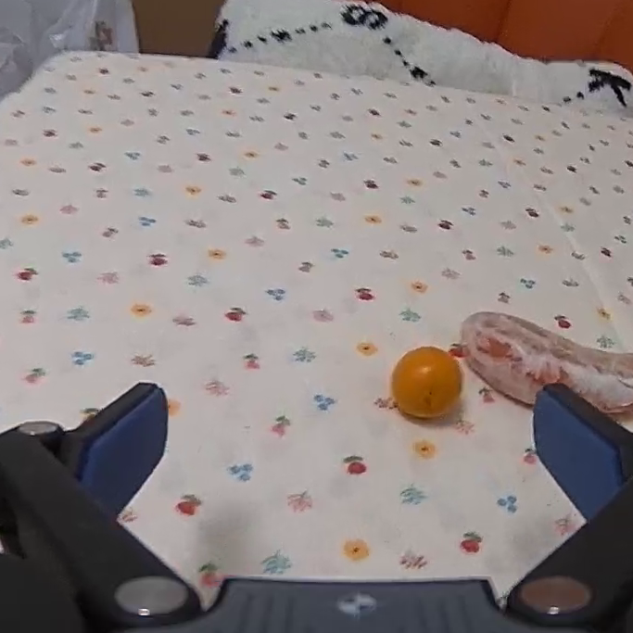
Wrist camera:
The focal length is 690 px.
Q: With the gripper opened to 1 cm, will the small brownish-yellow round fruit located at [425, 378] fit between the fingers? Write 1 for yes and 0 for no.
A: 0
